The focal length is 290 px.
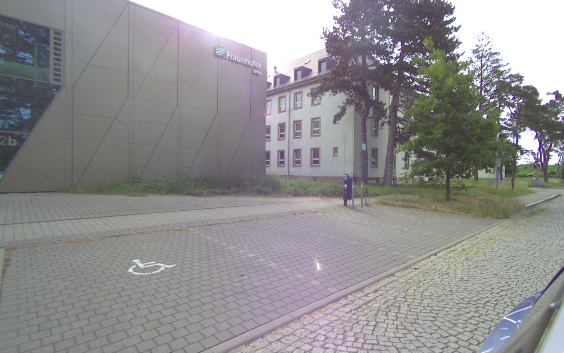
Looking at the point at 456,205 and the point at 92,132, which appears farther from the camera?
the point at 92,132

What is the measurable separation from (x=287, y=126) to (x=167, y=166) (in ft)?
73.5

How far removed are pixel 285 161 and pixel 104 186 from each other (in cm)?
2506

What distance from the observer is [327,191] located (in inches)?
670

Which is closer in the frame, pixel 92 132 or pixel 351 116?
pixel 92 132

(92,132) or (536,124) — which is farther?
(536,124)

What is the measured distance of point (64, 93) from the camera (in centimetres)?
1389

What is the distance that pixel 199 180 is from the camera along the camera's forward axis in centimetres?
1565

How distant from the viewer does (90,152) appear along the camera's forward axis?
1466cm

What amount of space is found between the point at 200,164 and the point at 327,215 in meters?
10.9

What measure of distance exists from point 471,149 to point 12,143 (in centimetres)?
2017

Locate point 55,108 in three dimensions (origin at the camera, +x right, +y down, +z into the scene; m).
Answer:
(-10.43, -2.92, 13.67)

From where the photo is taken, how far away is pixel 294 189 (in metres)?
16.4

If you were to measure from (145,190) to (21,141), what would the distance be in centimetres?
546

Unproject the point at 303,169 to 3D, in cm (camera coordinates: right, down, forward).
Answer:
(302, -47, 3552)

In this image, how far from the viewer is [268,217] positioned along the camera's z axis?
30.5ft

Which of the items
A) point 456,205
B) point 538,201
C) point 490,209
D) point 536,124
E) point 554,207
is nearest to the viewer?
point 490,209

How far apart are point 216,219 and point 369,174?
26572mm

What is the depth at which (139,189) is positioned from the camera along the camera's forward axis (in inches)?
553

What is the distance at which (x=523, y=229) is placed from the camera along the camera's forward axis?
8325 millimetres

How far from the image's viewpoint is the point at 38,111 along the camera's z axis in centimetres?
1323

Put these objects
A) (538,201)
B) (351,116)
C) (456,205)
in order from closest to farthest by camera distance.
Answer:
(456,205)
(538,201)
(351,116)

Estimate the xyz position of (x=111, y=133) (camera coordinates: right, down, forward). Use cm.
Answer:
(-869, -201, 1523)
